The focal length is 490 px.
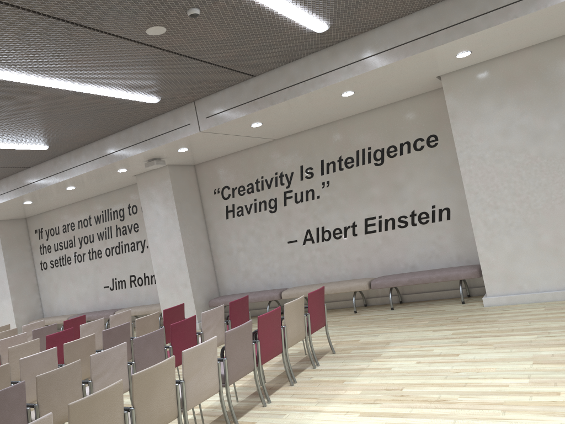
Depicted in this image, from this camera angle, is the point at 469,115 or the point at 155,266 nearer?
the point at 469,115

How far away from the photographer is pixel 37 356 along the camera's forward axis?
549cm

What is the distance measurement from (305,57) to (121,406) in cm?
505

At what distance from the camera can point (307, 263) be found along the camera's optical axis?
975 cm

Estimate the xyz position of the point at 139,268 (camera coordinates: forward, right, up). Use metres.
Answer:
(12.22, -3.57, -1.40)

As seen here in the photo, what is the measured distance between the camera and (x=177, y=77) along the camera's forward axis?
6616 millimetres

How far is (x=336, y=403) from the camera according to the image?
4.64 metres

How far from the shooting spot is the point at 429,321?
7.05 metres

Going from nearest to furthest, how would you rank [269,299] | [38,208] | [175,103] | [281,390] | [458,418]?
[458,418]
[281,390]
[175,103]
[269,299]
[38,208]

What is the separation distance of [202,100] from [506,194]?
15.7 ft

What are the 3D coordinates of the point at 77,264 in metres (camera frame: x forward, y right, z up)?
(13.45, -5.64, -1.44)

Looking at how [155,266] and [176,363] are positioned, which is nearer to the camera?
[176,363]

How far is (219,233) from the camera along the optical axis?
10.8 metres

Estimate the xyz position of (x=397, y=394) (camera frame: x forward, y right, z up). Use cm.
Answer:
(456, 107, -169)

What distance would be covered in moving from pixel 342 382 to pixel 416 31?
422 cm

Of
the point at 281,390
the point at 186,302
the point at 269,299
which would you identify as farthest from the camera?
the point at 186,302

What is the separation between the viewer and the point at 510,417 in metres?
3.67

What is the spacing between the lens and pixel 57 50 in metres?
5.10

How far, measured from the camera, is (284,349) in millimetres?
5504

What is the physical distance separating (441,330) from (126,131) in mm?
6153

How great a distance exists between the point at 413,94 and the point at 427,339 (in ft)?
13.7

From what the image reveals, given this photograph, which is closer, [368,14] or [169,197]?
[368,14]

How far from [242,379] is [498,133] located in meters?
4.90
